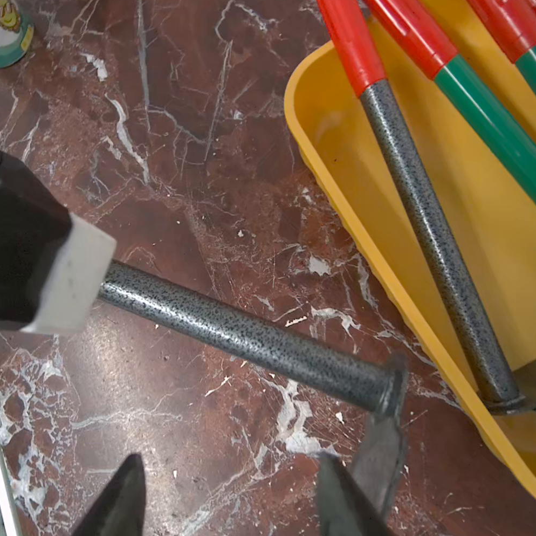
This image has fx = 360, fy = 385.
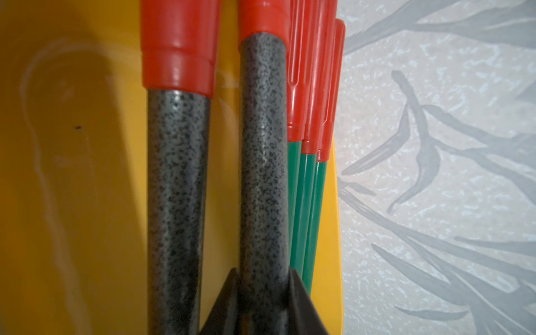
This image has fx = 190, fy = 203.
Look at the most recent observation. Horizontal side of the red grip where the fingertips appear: right
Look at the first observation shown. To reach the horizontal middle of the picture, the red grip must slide left.
